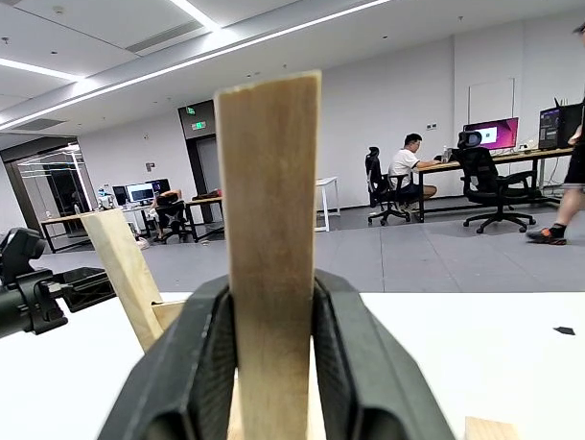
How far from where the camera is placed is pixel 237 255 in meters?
0.075

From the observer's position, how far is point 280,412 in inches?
3.36

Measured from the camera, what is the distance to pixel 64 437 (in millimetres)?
276

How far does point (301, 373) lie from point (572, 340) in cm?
38.3

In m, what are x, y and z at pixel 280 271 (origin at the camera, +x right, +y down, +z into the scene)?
(-0.003, 0.014, 0.075)

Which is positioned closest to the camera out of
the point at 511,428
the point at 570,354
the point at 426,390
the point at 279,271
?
the point at 426,390

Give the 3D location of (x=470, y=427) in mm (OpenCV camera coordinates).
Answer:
(141, 164, 218)

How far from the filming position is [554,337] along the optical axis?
0.317 m

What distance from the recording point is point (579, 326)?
32.6 centimetres

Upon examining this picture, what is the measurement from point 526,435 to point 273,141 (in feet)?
0.981

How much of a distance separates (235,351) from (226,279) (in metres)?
0.021

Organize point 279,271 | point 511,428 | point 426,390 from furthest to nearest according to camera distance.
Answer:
point 511,428, point 279,271, point 426,390

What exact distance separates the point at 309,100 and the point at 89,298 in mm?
312

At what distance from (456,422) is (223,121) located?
0.297m

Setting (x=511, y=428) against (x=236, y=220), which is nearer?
(x=236, y=220)

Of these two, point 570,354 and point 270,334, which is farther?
point 570,354

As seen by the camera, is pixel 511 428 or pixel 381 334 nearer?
pixel 381 334

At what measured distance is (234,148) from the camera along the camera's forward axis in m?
0.072

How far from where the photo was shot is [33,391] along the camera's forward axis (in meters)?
0.357

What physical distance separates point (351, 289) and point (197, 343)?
0.042m

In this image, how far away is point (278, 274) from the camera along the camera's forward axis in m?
0.075

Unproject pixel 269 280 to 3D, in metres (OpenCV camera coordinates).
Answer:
(-0.006, 0.016, 0.075)

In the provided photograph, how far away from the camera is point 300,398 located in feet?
0.273
